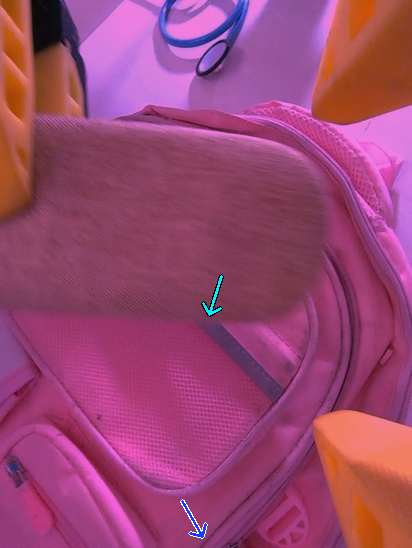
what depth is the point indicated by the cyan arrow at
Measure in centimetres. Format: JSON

{"result_cm": 9.0}

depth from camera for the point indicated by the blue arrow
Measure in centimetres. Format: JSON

{"result_cm": 18.1}

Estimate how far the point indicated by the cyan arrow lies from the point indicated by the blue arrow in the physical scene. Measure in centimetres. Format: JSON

{"result_cm": 16.1}

